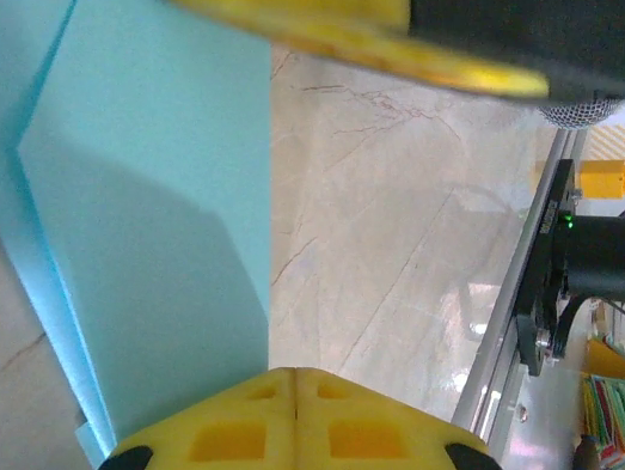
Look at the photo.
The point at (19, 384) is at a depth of 0.058 m.
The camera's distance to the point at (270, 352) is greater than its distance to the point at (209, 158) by 0.021 m.
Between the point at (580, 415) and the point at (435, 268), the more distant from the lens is the point at (580, 415).
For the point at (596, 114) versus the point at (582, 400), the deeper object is the point at (582, 400).
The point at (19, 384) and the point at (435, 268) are 0.148 m apart.
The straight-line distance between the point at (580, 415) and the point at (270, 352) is 0.742 m.
